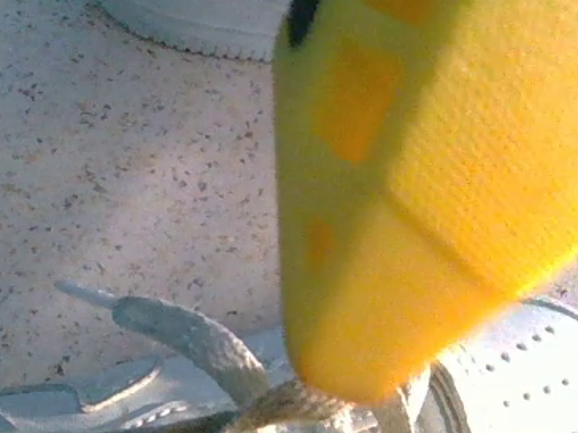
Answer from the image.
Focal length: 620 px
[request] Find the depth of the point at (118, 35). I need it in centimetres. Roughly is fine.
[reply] 24 cm
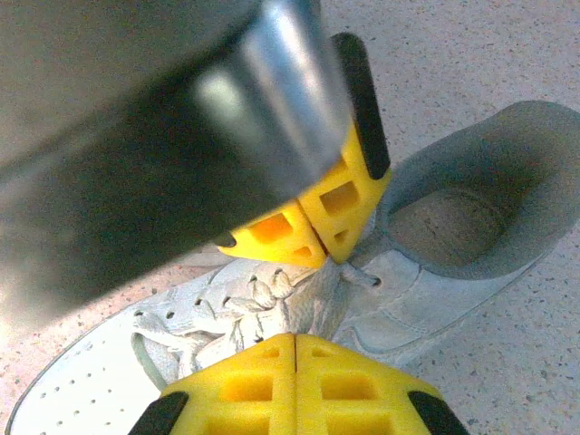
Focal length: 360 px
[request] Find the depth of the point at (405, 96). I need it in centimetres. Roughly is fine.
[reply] 29 cm
